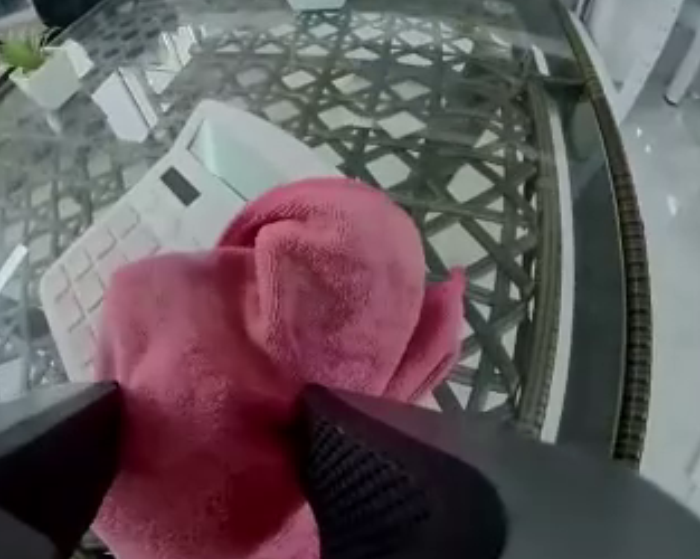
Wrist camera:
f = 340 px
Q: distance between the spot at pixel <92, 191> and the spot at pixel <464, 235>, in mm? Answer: 245
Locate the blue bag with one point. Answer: no blue bag visible
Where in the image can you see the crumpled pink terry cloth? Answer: <267, 316>
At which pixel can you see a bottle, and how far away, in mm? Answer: bottle not visible
